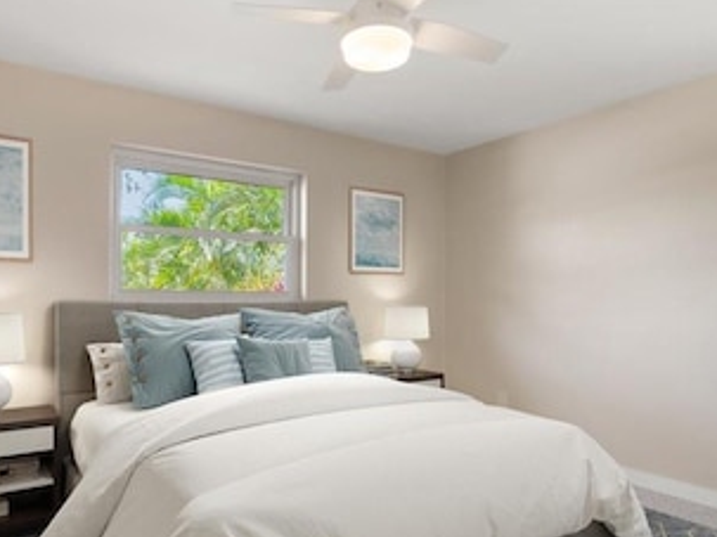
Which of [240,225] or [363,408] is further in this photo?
[240,225]

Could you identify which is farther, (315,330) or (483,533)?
(315,330)

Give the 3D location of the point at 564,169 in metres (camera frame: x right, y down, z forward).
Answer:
(1.44, -0.69, 4.18)

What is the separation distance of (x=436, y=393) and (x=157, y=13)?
2.20 metres

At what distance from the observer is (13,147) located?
2903mm

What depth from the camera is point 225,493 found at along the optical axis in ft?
4.84

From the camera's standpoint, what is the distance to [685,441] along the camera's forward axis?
11.4 feet

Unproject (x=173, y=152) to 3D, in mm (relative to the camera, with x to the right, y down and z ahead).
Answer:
(-1215, -731, 3515)

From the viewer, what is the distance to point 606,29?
9.34ft

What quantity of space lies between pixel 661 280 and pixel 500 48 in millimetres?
2098

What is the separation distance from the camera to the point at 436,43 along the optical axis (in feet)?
7.49

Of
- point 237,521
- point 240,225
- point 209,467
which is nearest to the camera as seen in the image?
point 237,521

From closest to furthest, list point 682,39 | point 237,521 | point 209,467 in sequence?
point 237,521, point 209,467, point 682,39

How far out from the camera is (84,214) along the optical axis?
3.14 metres

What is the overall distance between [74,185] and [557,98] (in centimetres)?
304

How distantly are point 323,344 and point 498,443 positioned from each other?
141 cm

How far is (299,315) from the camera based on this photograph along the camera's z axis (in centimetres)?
352

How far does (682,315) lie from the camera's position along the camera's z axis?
3.52 meters

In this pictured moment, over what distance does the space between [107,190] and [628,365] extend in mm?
3491

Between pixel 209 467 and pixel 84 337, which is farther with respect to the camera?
pixel 84 337

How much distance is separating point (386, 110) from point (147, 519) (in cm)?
307

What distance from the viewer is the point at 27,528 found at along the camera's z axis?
253 cm

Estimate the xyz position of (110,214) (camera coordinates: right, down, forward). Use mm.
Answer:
(-1529, -318, 3253)
